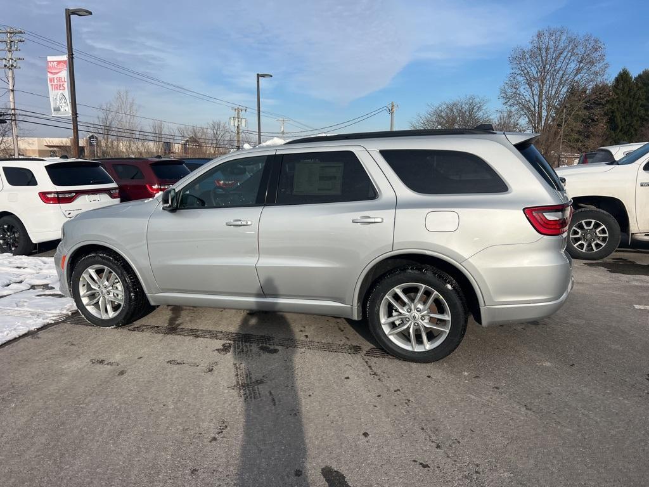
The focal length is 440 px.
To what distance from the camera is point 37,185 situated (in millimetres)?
7766

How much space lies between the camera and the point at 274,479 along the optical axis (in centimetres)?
239

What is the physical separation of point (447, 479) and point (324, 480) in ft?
2.18

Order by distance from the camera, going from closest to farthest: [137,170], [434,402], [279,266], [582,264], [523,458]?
[523,458] → [434,402] → [279,266] → [582,264] → [137,170]

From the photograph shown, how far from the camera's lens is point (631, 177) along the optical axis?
6871 mm

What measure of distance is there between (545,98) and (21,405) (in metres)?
40.4

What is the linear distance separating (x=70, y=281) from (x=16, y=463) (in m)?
2.51

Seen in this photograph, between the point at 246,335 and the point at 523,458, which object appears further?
the point at 246,335

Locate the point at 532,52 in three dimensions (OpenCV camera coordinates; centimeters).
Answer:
(1653, -1522, 3500)

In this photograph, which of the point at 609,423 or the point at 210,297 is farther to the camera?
the point at 210,297

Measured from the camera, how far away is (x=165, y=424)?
2.89 metres

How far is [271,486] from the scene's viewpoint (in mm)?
2334

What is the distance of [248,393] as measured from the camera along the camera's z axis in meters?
3.26

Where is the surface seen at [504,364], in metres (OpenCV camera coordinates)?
(1.50, 1.01, 3.67)

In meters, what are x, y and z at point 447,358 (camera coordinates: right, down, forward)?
(1.06, 0.99, 3.80)

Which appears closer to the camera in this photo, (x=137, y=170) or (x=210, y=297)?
(x=210, y=297)

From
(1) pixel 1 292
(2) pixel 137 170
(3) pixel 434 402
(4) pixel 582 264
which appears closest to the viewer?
(3) pixel 434 402

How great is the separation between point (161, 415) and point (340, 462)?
4.27 ft

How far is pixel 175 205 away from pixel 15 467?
2.37 metres

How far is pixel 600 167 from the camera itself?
729 cm

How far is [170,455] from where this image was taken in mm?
2594

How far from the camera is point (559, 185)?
3844 millimetres

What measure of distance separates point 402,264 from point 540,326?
1.89 meters
